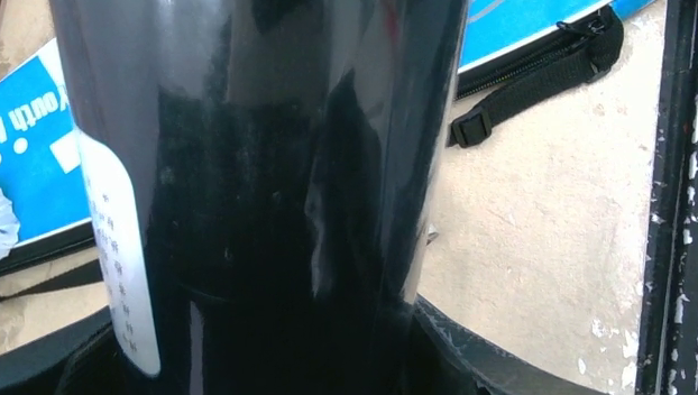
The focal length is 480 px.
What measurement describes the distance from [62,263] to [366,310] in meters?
0.339

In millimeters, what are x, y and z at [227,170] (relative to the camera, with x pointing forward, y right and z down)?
(61, -16, -4)

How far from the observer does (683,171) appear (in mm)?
256

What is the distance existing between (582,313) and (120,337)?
0.237 meters

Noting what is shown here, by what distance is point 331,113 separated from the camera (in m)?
0.062

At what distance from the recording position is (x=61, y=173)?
34.4 cm

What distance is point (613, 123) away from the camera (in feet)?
0.885

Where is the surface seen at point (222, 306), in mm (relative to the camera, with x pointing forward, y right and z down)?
(70, -19, 16)

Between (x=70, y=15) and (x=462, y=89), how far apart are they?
0.247 m

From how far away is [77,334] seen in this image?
94mm

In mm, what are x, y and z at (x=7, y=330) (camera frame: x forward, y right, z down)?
(351, -268, 104)

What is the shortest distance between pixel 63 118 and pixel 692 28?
1.331 ft

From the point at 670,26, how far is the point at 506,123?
95 mm

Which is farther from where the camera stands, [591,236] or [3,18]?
[3,18]

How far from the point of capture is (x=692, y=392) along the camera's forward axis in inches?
9.26

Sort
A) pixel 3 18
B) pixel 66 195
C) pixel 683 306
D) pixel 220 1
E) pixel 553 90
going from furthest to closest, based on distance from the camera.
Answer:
1. pixel 3 18
2. pixel 66 195
3. pixel 553 90
4. pixel 683 306
5. pixel 220 1

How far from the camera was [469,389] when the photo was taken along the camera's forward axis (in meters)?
0.087

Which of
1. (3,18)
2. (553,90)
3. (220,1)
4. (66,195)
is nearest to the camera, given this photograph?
(220,1)

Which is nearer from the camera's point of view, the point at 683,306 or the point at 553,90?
the point at 683,306

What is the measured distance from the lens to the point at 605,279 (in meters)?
0.256

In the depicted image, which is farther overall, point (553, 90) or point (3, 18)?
point (3, 18)

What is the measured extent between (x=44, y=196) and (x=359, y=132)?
361 mm

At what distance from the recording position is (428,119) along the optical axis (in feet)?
0.238
